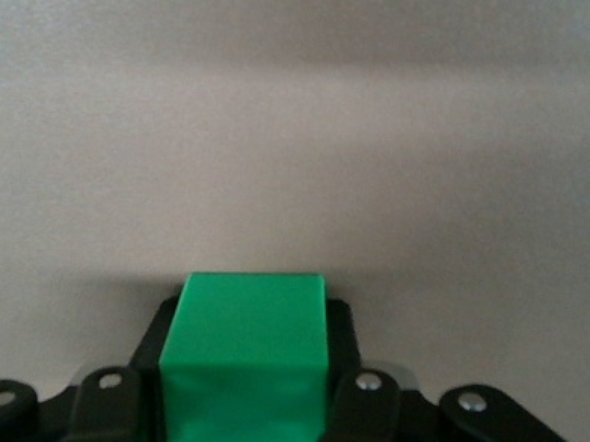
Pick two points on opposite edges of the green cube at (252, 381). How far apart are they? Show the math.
True size: about 3.3 cm
Opposite edges: (160, 381), (326, 381)
Apparent size = 326 - 160 = 166 px
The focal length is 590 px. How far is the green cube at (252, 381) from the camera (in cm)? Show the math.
Depth = focal length * true size / apparent size = 590 * 3.3 / 166 = 11.7 cm
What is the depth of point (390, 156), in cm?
13.3
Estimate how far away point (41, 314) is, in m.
0.15
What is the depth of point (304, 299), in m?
0.14
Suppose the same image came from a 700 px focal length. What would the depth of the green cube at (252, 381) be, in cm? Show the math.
Depth = focal length * true size / apparent size = 700 * 3.3 / 166 = 13.9 cm
